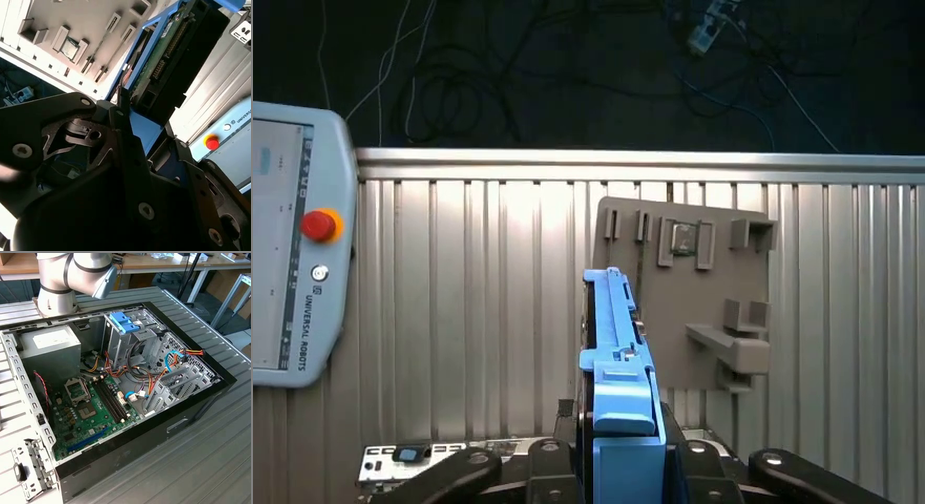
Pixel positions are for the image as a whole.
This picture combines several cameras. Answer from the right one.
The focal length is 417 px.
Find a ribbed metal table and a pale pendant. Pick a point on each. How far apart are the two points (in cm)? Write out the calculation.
Ribbed metal table: at (485, 315), depth: about 48.5 cm
Pale pendant: at (295, 242), depth: about 43.6 cm
Offset in the image plane: about 20.9 cm
Depth offset = 48.5 - 43.6 = 4.9 cm
Total distance = sqrt(offset in the image plane^2 + depth offset^2) = sqrt(20.9^2 + 4.9^2) = 21.5 cm
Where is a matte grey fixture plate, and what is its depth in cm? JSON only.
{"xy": [694, 303], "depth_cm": 49.6}
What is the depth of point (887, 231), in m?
0.526
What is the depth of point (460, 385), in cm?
48.2
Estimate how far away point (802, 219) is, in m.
0.517
